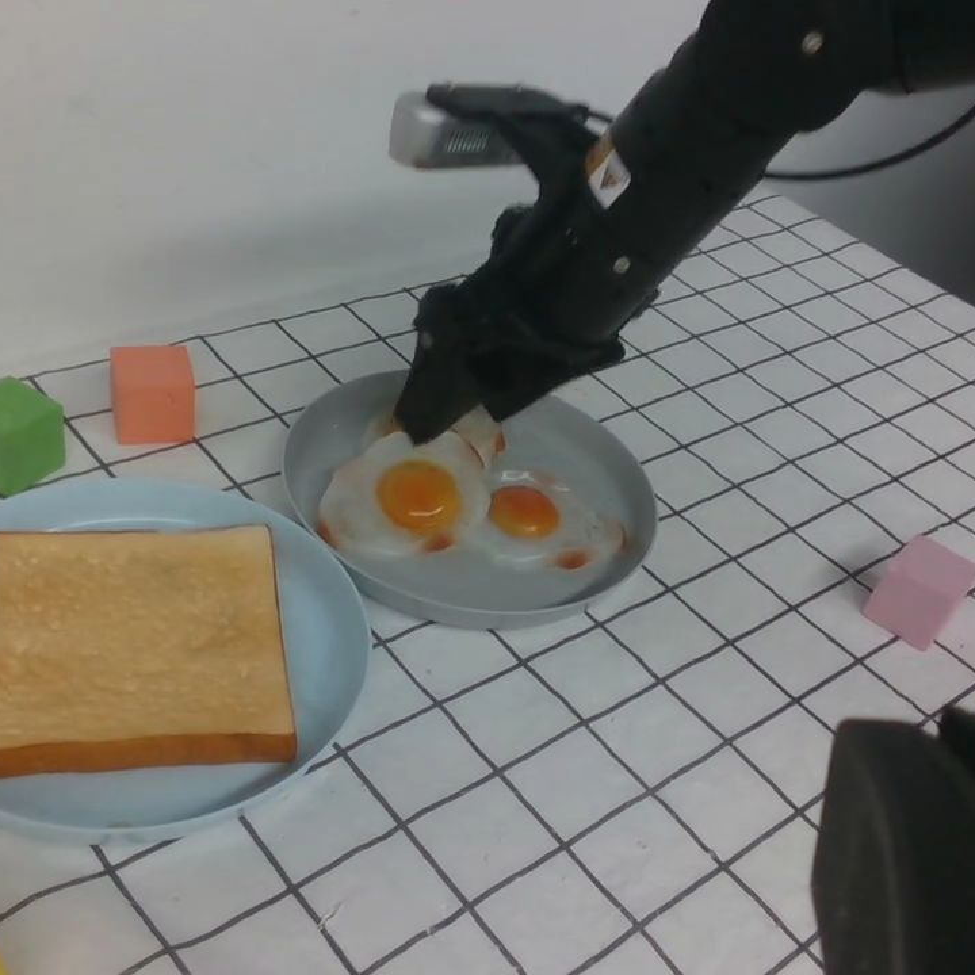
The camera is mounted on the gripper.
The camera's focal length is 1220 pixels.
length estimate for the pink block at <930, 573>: 2 inches
